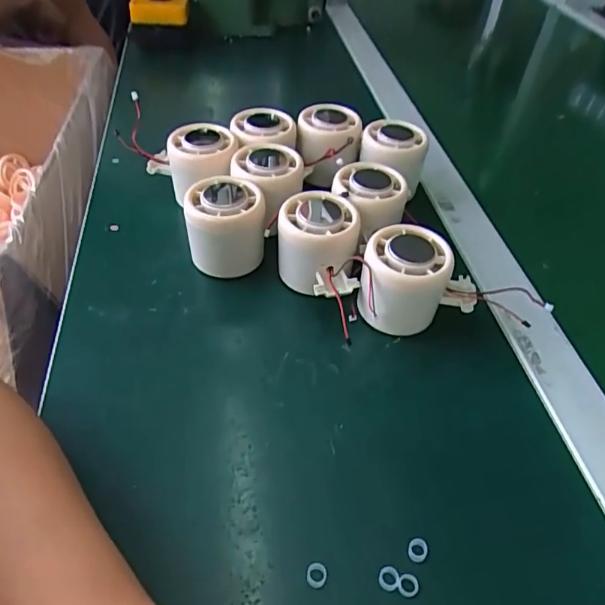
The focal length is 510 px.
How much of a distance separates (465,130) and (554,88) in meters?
0.49

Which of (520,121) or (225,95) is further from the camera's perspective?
(520,121)

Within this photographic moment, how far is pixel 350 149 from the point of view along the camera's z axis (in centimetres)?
43.5

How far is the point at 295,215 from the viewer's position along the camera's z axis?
1.125ft

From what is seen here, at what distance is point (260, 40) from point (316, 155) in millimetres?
366

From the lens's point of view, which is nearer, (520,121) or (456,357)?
(456,357)

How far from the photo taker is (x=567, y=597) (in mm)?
235

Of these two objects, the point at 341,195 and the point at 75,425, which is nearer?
the point at 75,425

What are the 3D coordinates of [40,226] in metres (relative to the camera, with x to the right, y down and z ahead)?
(-0.231, -0.067, 0.445)

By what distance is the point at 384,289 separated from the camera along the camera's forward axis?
0.31 meters

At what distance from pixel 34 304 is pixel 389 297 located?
0.987 feet

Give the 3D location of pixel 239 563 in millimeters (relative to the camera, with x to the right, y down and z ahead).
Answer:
(-30, 123, 238)

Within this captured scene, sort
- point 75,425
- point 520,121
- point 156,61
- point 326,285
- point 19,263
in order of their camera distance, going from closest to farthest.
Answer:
point 75,425 < point 326,285 < point 19,263 < point 156,61 < point 520,121

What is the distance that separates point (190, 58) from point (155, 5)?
0.11 m

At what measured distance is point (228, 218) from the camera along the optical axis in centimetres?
33.2

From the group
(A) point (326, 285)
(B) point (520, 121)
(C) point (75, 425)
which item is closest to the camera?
(C) point (75, 425)

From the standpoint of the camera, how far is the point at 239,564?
23.8 cm

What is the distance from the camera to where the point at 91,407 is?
297mm

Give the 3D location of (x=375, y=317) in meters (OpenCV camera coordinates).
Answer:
(0.047, 0.010, 0.326)

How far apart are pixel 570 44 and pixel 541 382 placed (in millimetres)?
963

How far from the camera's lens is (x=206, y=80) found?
73.6 cm

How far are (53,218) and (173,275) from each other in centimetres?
17.7

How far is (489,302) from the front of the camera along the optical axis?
33.1 cm
